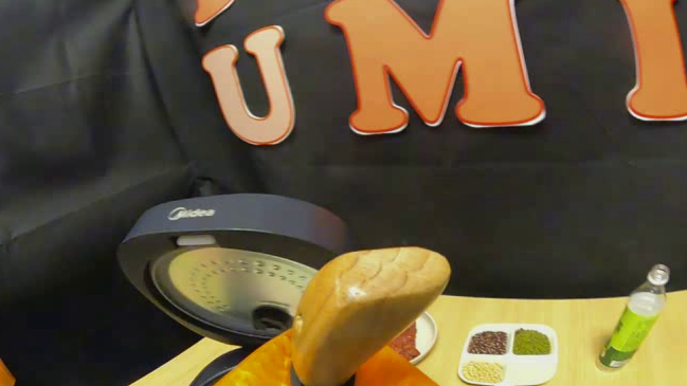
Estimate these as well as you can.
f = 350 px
In this picture, how far from the camera is the spoon seen at (368, 311)? Roughly is fine. Tell me briefly.
Its depth is about 8 cm.
Distance between pixel (563, 171) and pixel (232, 26) please
Roughly is fine. Tell me briefly.
Straight line: 80 cm.
Depth reading at the cooker lid seen at (231, 269)? Roughly is fine. Tell me briefly.
About 26 cm from the camera.
Pixel (201, 51) — depth? Roughly is fine. Tell me briefly.
About 77 cm.
i need the depth for pixel (232, 26)
Roughly is fine. Tell me briefly.
That's 70 cm.
dist the cooker lid seen at (231, 269) to pixel (261, 224)? Roughly is fine. Tell me briefly.
That's roughly 9 cm.
how far the spoon seen at (368, 311) from pixel (201, 51)
Roughly is fine. Tell me briefly.
Best guess: 91 cm.
